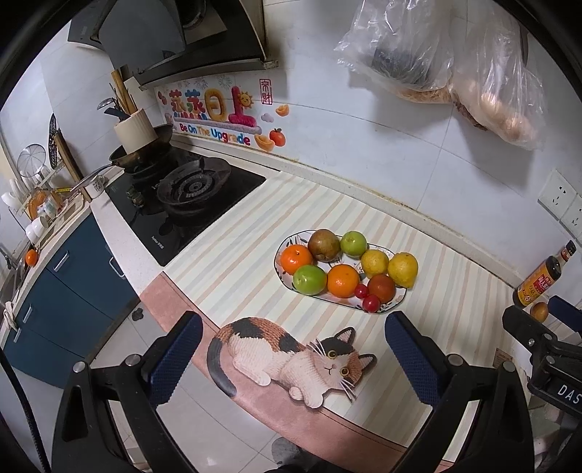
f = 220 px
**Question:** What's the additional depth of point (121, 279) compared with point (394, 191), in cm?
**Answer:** 52

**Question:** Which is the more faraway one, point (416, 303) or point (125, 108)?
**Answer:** point (125, 108)

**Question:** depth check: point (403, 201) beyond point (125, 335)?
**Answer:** No.

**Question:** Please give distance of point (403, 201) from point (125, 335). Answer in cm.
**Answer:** 166

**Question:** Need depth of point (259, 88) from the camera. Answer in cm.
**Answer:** 51

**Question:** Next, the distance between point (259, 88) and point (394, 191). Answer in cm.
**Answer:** 47

